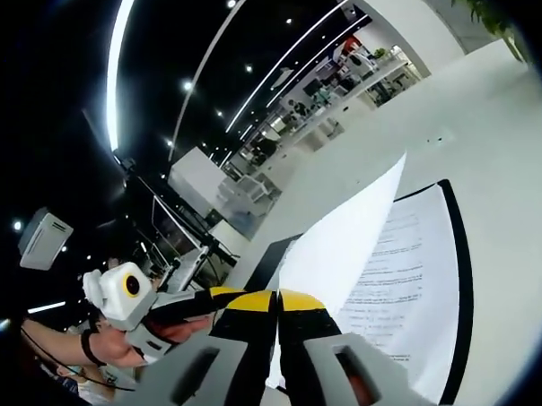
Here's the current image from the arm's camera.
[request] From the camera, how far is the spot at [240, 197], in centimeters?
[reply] Approximately 382.7 cm.
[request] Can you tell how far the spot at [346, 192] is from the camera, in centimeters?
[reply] Close to 43.6 cm.
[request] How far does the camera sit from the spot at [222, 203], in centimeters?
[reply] Roughly 439.8 cm.
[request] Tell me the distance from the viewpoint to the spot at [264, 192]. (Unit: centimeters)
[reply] I'd say 333.4 cm.
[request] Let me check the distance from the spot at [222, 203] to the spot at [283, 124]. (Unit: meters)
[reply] The distance is about 2.685 m.
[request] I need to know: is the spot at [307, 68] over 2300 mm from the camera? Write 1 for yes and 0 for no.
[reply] 1
